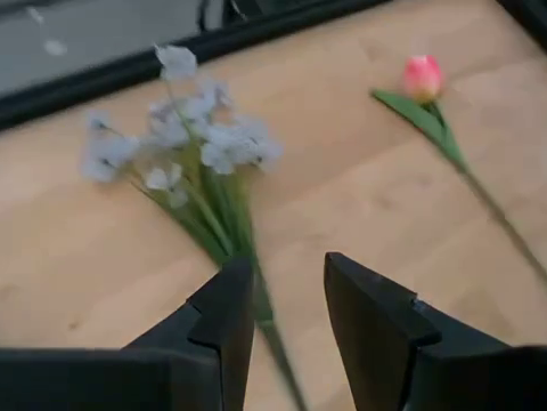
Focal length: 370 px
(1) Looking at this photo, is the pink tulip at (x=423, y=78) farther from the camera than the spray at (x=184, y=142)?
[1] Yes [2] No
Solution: 1
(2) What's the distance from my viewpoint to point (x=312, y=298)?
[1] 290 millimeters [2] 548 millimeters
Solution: 1
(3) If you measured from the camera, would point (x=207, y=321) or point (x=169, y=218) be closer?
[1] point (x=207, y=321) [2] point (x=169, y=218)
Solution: 1
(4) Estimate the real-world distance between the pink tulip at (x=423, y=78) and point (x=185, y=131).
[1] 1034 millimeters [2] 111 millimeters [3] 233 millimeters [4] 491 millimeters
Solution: 3
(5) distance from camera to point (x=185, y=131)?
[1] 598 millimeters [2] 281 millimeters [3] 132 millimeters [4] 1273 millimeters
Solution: 2
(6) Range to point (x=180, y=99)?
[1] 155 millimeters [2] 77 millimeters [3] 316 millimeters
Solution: 3
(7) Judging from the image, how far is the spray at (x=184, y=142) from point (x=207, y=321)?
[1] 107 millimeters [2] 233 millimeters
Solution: 2
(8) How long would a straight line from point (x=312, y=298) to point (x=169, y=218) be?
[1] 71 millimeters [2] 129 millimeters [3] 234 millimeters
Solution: 2
